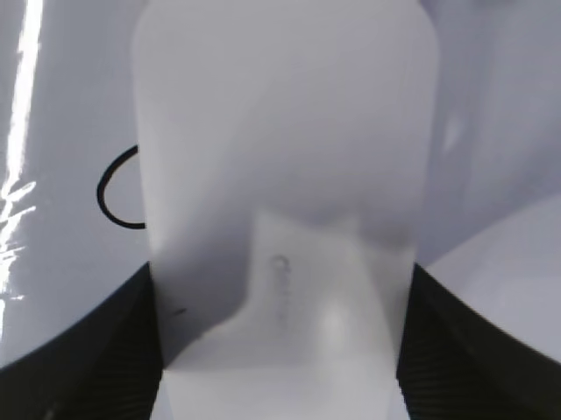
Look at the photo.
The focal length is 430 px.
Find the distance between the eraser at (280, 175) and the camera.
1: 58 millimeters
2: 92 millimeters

2

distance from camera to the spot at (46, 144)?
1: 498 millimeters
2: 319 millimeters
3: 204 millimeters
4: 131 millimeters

4

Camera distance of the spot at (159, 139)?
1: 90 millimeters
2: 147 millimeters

1

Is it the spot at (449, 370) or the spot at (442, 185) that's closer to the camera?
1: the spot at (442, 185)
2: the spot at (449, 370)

2

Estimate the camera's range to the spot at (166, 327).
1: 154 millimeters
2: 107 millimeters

2

